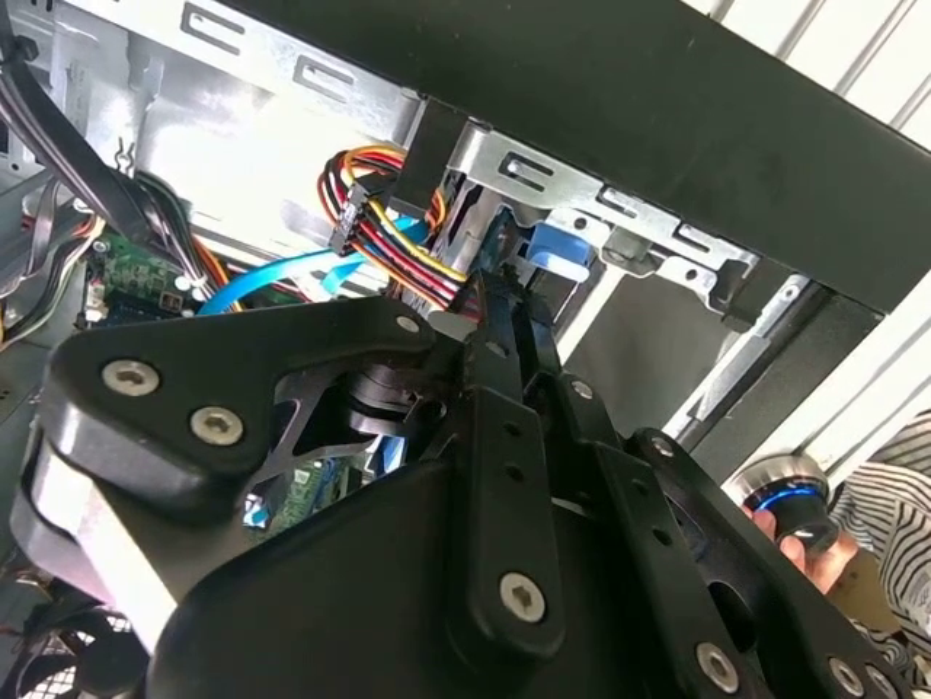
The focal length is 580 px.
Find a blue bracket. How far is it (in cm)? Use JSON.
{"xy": [553, 248], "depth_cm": 15.0}
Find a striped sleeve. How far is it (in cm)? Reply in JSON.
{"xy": [888, 511], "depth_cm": 68.6}
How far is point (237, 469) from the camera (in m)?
0.07
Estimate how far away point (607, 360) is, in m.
0.27
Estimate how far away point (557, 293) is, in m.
0.17
